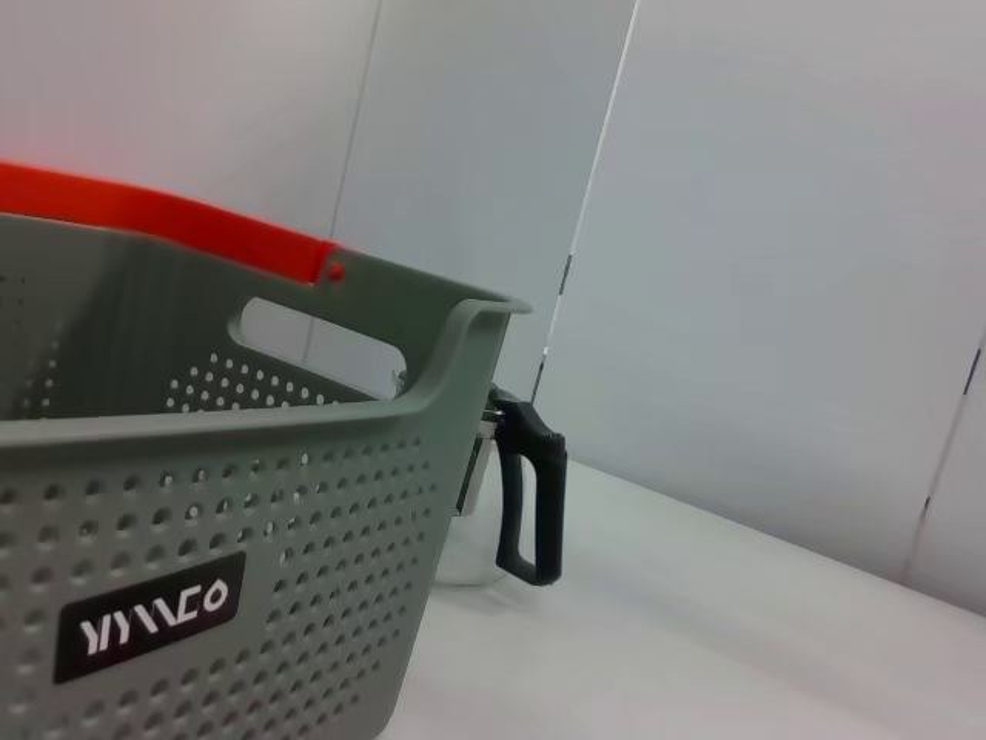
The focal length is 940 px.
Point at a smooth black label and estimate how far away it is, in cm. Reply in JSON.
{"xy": [114, 628], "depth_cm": 23.8}
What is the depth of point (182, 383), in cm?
49.0
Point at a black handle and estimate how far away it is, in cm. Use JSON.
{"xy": [521, 432], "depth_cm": 55.8}
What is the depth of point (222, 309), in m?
0.48
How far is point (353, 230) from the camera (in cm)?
67.0
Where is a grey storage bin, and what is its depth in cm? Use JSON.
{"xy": [217, 574], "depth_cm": 26.3}
